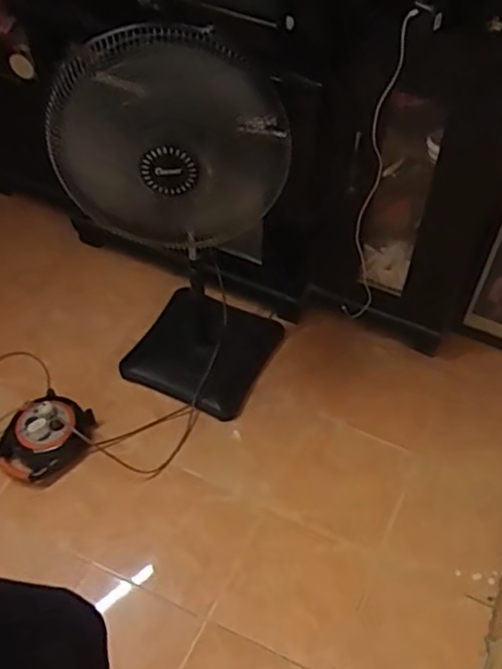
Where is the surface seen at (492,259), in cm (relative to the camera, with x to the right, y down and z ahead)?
(68.7, -21.4, 191.2)

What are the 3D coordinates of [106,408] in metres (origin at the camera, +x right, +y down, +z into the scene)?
(-0.374, 0.195, 1.823)

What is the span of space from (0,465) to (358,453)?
88.6 cm

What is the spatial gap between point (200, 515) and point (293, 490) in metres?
0.239

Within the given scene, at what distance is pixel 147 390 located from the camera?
1856 mm

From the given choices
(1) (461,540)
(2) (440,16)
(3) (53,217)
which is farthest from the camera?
(3) (53,217)

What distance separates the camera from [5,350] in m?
1.996

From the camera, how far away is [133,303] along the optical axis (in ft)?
6.653

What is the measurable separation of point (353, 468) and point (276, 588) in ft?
1.234

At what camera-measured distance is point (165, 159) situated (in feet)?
3.863

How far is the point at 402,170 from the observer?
163.4cm

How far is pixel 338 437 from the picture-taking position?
1.804 metres

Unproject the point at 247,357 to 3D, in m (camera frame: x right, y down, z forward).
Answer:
(-0.009, 0.065, 1.912)

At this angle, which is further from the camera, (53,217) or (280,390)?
(53,217)

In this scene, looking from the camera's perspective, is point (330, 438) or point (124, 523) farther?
point (330, 438)

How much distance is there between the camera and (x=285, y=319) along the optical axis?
1956mm

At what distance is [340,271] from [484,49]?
674 mm

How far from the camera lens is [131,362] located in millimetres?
1909

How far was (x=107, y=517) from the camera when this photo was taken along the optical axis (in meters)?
1.626

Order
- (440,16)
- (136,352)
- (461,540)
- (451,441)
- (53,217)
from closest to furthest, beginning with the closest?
(440,16)
(461,540)
(451,441)
(136,352)
(53,217)

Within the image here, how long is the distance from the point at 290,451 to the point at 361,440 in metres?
0.191

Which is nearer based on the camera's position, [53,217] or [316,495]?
[316,495]

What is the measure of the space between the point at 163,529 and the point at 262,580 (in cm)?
26.3
